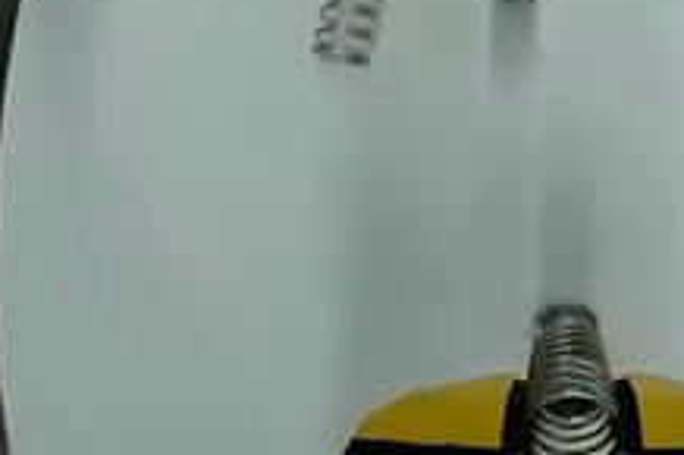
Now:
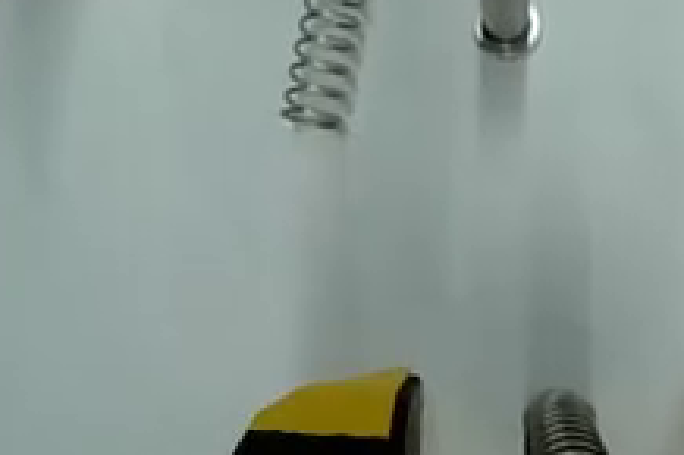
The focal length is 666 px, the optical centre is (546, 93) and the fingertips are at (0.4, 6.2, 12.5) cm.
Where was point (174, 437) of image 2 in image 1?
[209, 370]
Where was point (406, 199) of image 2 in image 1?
[425, 130]
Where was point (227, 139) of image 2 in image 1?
[259, 75]
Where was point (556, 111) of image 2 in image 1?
[565, 51]
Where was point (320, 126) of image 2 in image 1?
[347, 62]
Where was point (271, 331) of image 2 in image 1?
[301, 263]
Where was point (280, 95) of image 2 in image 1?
[311, 34]
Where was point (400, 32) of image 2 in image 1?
out of view
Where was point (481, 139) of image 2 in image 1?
[495, 74]
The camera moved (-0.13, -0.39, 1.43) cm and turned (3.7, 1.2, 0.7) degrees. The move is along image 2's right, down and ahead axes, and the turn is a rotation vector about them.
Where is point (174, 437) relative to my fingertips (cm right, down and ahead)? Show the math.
In image 1: (209, 370)
Lens distortion: too large to triangulate
Estimated depth ≈ 13.6 cm
Right of the camera ≈ -9.7 cm
Down from the camera ≈ 8.9 cm
Offset = (right, down, depth) - fingertips = (-9.7, 8.9, 13.6) - (0.4, 6.2, 12.5) = (-10.1, 2.7, 1.1) cm
Between the fingers? no
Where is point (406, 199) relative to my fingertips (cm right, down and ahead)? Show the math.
In image 1: (425, 130)
Lens distortion: small
Corrected for the turn = (425, 130) rotated by (-3.7, -1.2, -0.7) degrees = (411, 175)
Disparity in y = 175 - 199 = -24 px
Pixels from centre = 175 - 93 = 82 px
Depth = (focal length * move down - pixels from centre * move ahead) / disparity = (666 * (-0.39) - 82 * 1.43) / (-24) = (-259.74 - 117.26) / (-24) = -377 / (-24) = 15.7 cm
Right of the camera = (x - centre x) * depth / focal length = (406 - 546) * 15.7 / 666 = -3.3 cm
Down from the camera = (y - centre y) * depth / focal length = (199 - 93) * 15.7 / 666 = 2.5 cm
Offset = (right, down, depth) - fingertips = (-3.3, 2.5, 15.7) - (0.4, 6.2, 12.5) = (-3.7, -3.7, 3.2) cm
Between the fingers? no
